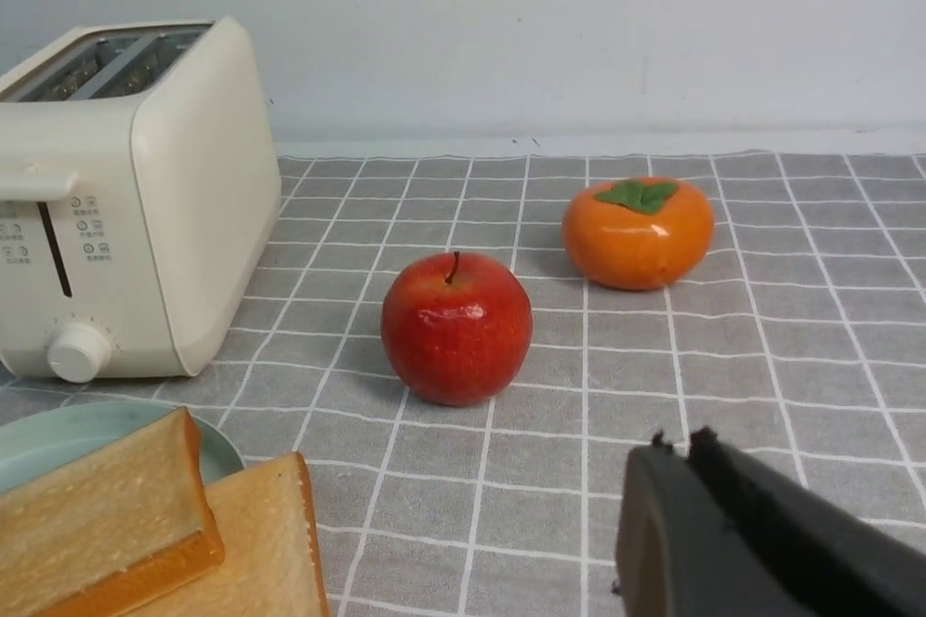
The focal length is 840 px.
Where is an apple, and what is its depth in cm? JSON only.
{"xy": [456, 309], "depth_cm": 42.3}
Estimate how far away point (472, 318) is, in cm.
42.1
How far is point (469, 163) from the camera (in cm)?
73.5
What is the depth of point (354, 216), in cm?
67.0
